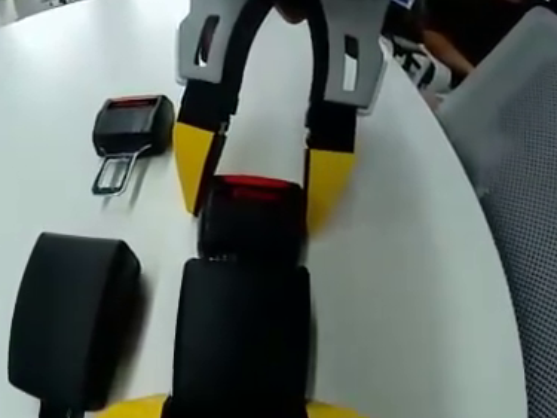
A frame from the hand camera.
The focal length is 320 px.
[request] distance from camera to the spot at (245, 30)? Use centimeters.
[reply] 14.6
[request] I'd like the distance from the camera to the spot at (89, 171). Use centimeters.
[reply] 18.3
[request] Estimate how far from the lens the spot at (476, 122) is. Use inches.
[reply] 9.9
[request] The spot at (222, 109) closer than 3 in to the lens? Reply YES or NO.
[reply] NO
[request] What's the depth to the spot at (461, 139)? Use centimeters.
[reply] 26.8
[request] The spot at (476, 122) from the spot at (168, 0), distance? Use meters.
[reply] 0.521
